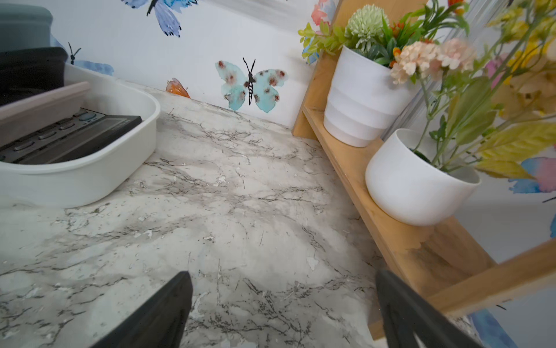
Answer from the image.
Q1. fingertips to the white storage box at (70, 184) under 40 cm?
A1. yes

